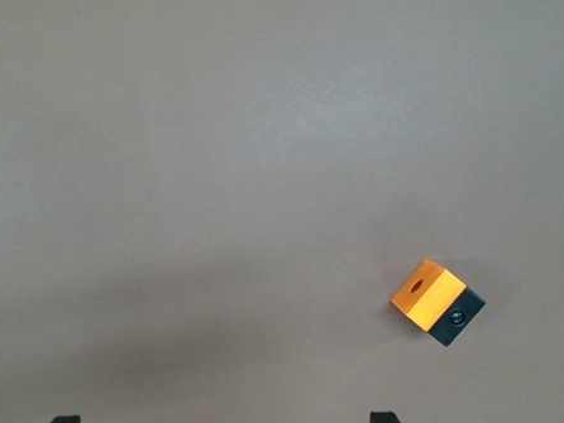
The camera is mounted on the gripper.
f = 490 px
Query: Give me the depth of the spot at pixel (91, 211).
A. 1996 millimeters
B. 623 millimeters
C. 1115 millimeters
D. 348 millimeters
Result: B.
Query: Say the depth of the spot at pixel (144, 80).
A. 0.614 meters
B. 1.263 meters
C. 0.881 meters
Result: A.
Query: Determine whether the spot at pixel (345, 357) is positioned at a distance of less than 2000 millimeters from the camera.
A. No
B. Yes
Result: B.
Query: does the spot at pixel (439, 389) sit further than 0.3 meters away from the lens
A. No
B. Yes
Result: B.
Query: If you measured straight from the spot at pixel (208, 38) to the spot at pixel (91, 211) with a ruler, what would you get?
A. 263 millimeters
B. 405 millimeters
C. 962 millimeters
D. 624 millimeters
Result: A.
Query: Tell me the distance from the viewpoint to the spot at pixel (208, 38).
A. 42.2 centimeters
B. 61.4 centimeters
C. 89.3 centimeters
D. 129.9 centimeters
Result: B.
